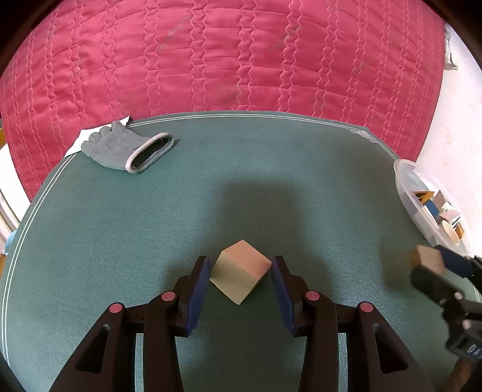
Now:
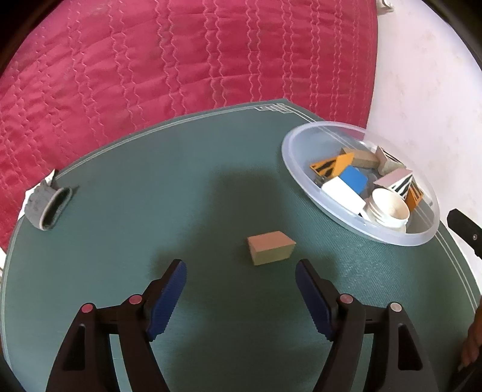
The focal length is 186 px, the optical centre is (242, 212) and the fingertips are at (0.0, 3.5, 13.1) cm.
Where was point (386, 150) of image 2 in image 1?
[444, 195]
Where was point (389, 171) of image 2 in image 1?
[445, 210]
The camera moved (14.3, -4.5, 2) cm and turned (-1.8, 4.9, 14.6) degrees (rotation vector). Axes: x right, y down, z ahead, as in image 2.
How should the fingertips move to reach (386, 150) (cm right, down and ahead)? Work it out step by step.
Match in image 1: (444, 195)
Lens distortion: too large to triangulate
Depth ≈ 20.7 cm
Right of the camera ≈ 21.8 cm
Down from the camera ≈ -9.3 cm
From the fingertips = (right, down, depth) - fingertips = (21.8, -9.3, 20.7) - (0.0, 3.5, 13.1) = (21.8, -12.8, 7.6) cm
Between the fingers? no
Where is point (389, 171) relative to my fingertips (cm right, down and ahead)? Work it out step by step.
Match in image 1: (445, 210)
Lens distortion: too large to triangulate
Depth ≈ 20.1 cm
Right of the camera ≈ 21.1 cm
Down from the camera ≈ -5.8 cm
From the fingertips = (right, down, depth) - fingertips = (21.1, -5.8, 20.1) - (0.0, 3.5, 13.1) = (21.1, -9.3, 7.0) cm
Between the fingers? no
